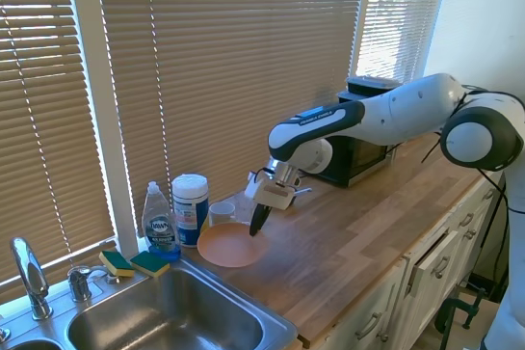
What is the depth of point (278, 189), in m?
1.093
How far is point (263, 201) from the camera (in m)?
1.056
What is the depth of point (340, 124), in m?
0.816
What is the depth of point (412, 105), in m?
0.737
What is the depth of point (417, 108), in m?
0.733
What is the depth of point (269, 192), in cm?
105.9
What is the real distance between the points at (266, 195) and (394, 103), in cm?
39.9
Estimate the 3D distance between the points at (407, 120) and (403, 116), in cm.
1.2
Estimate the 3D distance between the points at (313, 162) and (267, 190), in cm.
15.3
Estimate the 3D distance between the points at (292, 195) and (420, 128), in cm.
44.2
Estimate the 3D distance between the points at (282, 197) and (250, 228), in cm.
12.9
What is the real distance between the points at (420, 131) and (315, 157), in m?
0.248
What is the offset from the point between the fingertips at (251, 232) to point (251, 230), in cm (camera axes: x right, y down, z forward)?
-0.1, -0.6, -0.9
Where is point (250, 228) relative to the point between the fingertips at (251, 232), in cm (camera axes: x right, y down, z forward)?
-0.3, -1.4, -0.7
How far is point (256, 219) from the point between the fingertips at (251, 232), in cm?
4.7
